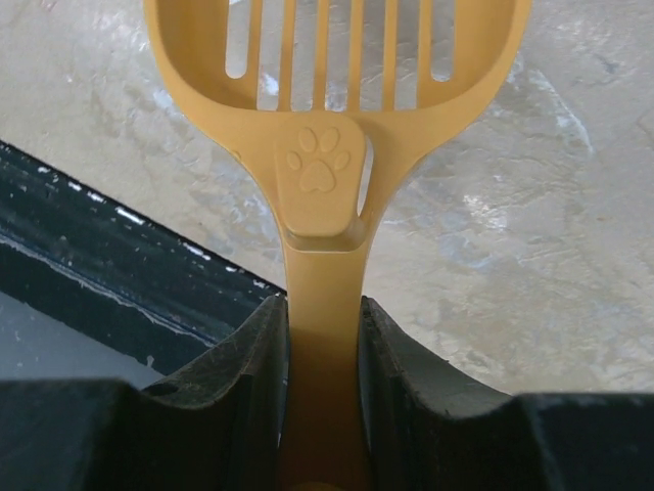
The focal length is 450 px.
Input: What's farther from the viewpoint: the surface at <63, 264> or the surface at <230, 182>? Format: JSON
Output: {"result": "surface at <63, 264>"}
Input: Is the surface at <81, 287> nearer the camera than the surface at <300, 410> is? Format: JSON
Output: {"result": false}
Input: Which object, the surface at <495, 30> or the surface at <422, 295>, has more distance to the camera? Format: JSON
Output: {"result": "surface at <422, 295>"}
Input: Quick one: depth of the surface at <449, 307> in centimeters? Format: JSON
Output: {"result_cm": 26.6}
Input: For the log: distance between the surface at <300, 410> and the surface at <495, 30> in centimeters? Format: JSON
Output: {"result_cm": 11.1}
